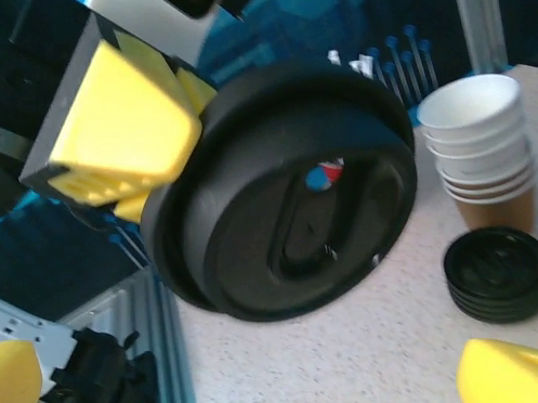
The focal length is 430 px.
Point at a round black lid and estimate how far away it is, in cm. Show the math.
Pixel: (293, 199)
Edge pixels: (214, 310), (363, 77)
Apparent size = √((363 − 214)² + (310 − 77)²) = 277 px
True size ≈ 7.5 cm
Distance from the camera = focal length × true size / apparent size = 430 × 7.5 / 277 = 11.6 cm
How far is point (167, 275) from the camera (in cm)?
12.0
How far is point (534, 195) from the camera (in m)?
0.43
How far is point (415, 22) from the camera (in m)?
0.72
